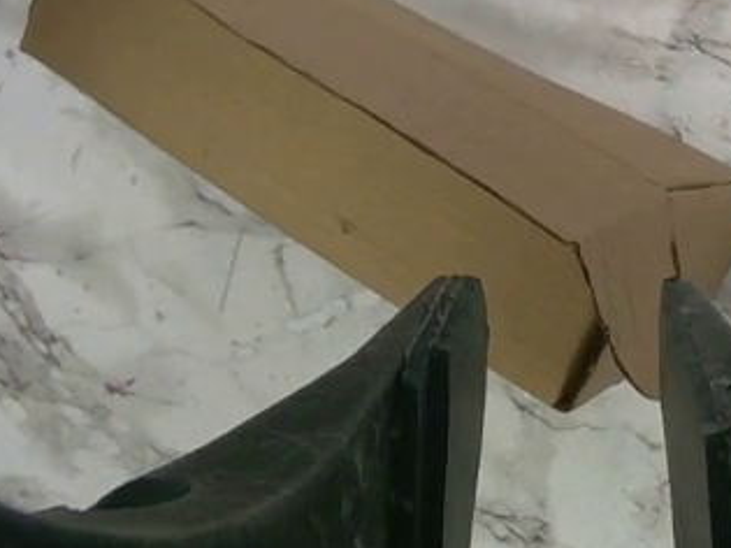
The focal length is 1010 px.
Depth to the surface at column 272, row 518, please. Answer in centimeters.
Approximately 6.8 cm
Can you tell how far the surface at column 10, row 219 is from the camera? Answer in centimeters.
Approximately 43.1 cm
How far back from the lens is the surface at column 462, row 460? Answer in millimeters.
Approximately 122 mm
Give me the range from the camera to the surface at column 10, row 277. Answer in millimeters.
Approximately 433 mm
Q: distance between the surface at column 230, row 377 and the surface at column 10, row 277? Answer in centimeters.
Approximately 11.0 cm
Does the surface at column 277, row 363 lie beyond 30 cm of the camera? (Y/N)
Y
